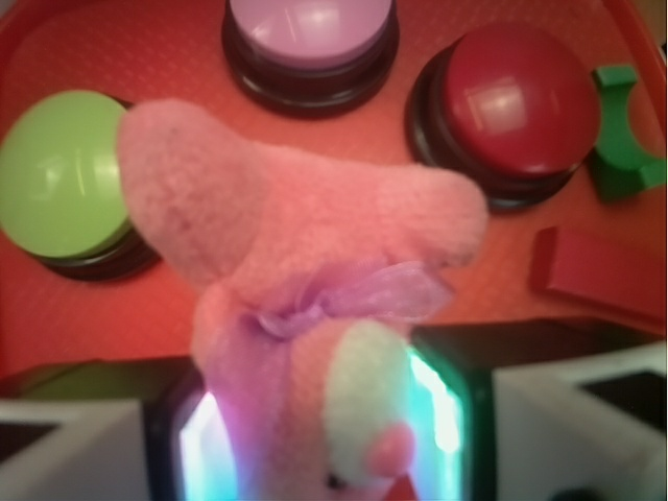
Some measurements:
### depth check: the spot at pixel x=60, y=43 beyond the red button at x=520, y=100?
yes

